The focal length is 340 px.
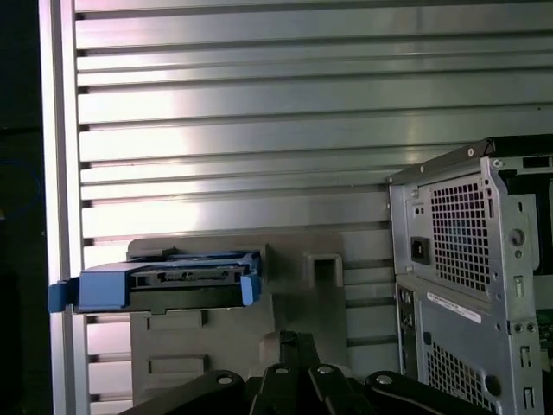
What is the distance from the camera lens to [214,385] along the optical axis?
0.10 m

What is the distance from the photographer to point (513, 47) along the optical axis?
368 millimetres

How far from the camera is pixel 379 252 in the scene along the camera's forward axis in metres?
0.36

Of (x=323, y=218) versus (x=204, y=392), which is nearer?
(x=204, y=392)

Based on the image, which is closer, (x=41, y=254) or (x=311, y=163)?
(x=311, y=163)

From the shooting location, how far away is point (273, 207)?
0.36 meters

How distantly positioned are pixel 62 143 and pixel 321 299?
314mm

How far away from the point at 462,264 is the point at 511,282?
6.9 centimetres

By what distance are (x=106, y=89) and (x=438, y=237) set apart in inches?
14.01

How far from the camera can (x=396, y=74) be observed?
1.195 ft

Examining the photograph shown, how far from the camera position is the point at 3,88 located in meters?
1.15

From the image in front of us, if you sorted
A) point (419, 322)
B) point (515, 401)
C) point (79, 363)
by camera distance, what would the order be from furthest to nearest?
1. point (79, 363)
2. point (419, 322)
3. point (515, 401)

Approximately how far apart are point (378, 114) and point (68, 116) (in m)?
0.33

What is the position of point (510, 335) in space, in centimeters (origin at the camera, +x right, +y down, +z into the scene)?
(12.6, 6.7, 18.3)

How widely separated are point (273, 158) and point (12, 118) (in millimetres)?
1216

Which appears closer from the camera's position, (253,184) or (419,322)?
(419,322)

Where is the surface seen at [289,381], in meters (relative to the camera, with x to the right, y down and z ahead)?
(0.004, 0.050, 0.100)

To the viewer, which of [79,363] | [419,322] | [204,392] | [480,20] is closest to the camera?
[204,392]

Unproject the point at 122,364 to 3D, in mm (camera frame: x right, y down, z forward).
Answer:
(-158, 156, 345)

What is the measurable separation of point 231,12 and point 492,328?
1.208 feet

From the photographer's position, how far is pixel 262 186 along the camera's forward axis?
1.169ft

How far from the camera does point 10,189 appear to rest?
3.710 ft

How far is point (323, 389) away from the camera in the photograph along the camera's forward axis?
0.10m
